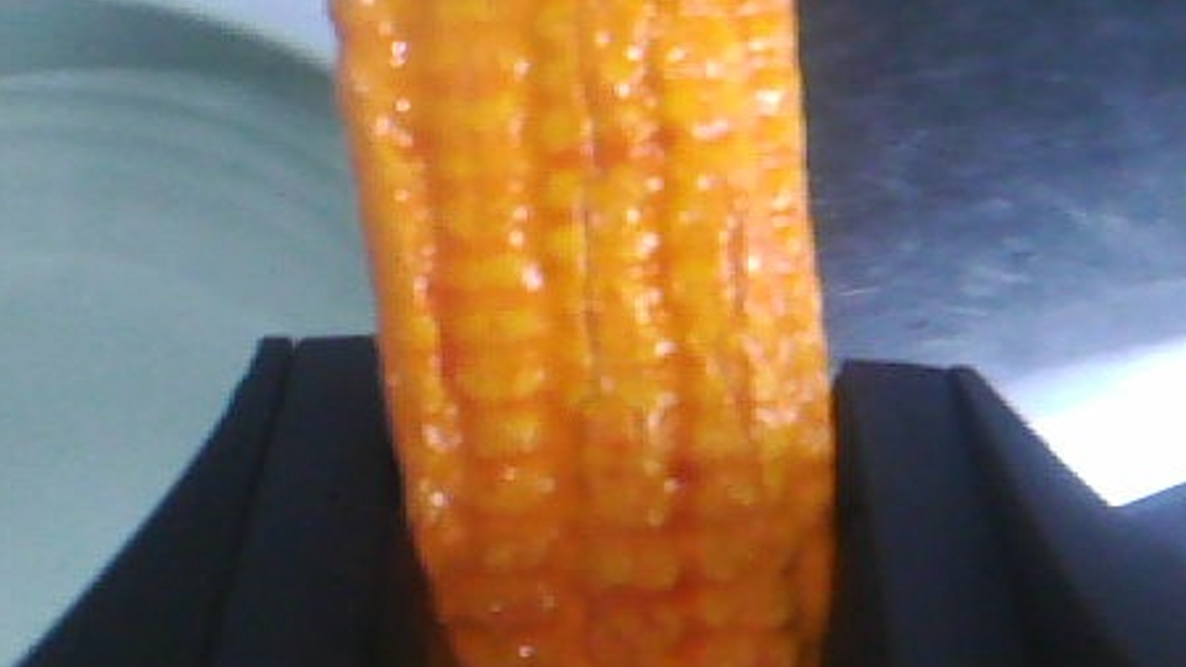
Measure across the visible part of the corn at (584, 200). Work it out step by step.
True size ≈ 3.3 cm
Opposite edges: (365, 219), (806, 182)
Apparent size = √((806 − 365)² + (219 − 182)²) = 443 px
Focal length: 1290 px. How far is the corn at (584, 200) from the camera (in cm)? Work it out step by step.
Distance from the camera = focal length × true size / apparent size = 1290 × 3.3 / 443 = 9.6 cm
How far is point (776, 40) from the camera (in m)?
0.10
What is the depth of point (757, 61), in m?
0.10
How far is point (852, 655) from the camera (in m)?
0.09
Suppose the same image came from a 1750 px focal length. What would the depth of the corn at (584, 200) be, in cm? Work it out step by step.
Distance from the camera = focal length × true size / apparent size = 1750 × 3.3 / 443 = 13.0 cm
